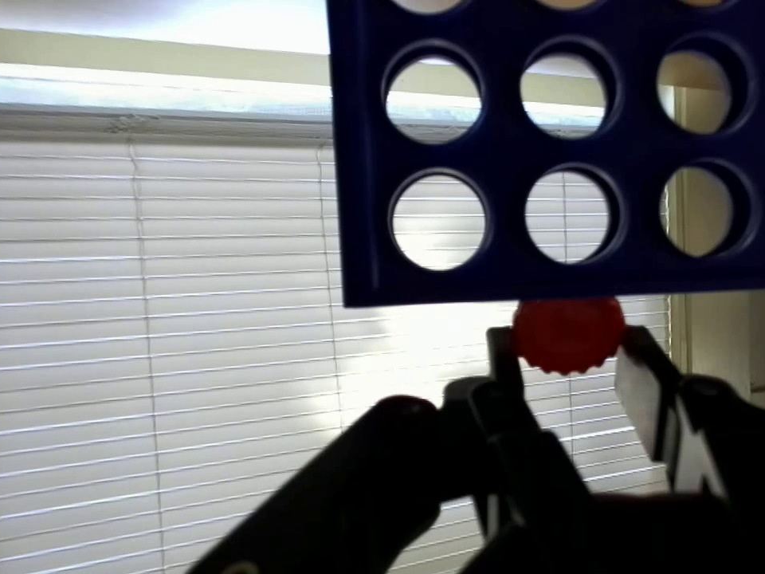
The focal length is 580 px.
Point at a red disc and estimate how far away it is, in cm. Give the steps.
Location: (567, 326)
Edges: (512, 339), (622, 334)
Apparent span = sqrt((622 - 512)^2 + (339 - 334)^2) = 110 px
Physical span ≈ 2.9 cm
Depth = focal length * physical span / apparent span = 580 * 2.9 / 110 = 15.3 cm
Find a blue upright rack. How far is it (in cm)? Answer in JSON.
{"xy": [500, 282], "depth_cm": 14.7}
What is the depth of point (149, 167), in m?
0.638
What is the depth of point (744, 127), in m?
0.149
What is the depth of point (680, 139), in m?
0.148
